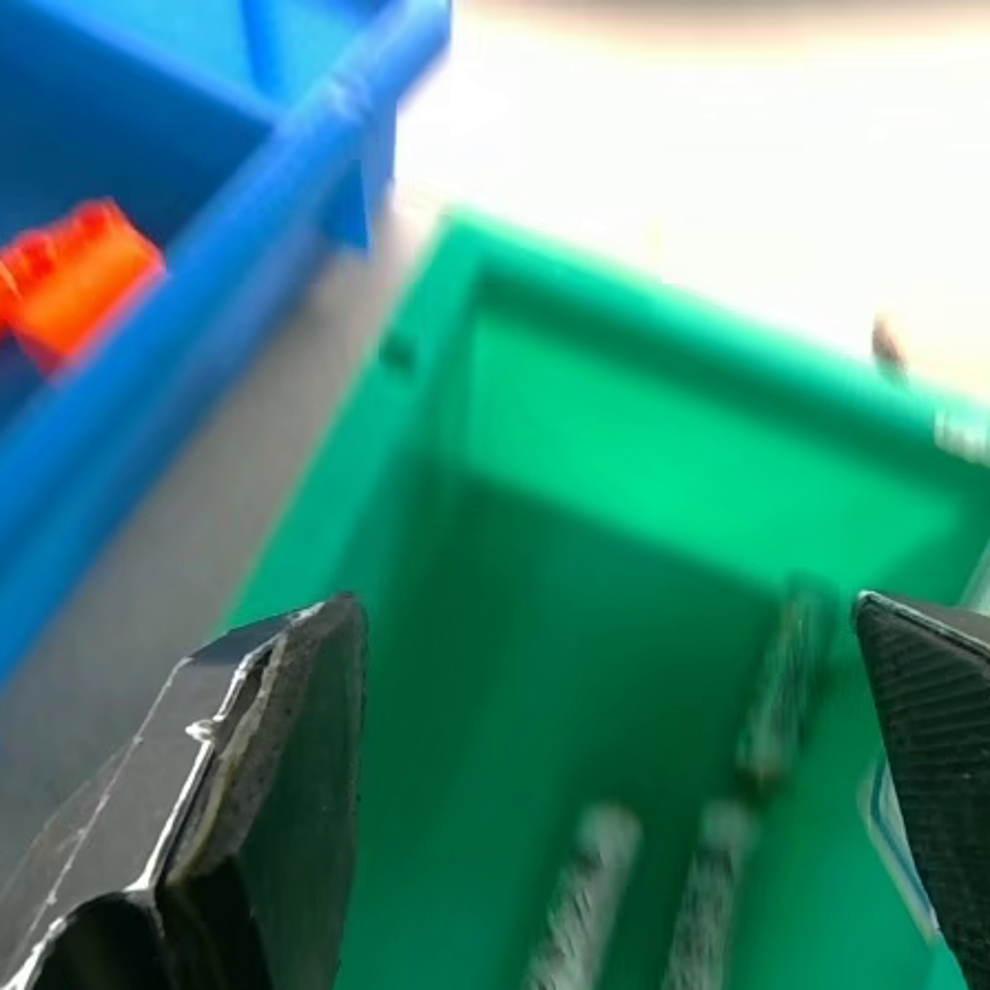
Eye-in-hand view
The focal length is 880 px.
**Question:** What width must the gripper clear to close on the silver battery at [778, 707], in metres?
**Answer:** 0.012 metres

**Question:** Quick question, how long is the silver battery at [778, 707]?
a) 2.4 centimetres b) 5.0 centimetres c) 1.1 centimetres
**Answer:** b)

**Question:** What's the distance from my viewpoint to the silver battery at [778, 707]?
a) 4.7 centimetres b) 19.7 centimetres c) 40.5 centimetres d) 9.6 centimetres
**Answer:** b)

